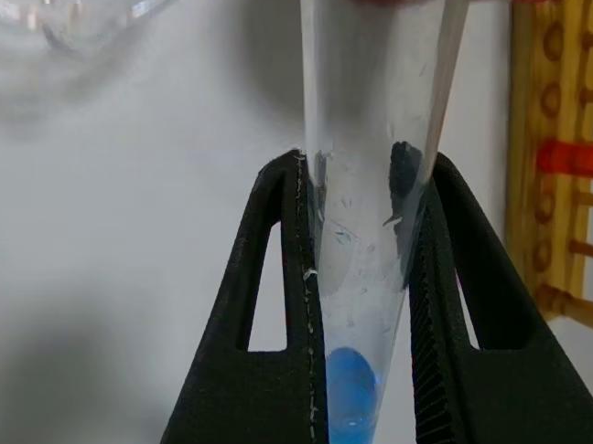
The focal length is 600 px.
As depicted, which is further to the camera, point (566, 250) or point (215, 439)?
point (566, 250)

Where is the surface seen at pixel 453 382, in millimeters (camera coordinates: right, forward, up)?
(23, 88, -23)

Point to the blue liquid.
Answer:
[347,397]

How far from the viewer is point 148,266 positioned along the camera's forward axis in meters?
0.220

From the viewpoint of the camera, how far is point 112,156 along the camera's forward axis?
0.671ft

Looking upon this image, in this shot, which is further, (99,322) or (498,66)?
(498,66)

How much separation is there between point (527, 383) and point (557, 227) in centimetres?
27.9

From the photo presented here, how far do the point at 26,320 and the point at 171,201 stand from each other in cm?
6.2

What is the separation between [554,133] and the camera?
1.042ft

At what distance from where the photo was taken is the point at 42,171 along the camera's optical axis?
19.3 cm

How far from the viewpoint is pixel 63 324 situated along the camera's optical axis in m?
0.208

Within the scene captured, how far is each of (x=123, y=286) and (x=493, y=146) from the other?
204mm

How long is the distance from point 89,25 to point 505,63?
211 millimetres

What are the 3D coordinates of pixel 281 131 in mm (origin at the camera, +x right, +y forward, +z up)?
(-6, 241, 37)

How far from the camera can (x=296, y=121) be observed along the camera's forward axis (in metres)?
0.243

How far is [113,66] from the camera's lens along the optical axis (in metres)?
0.198

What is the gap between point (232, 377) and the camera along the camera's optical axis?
8.9 centimetres
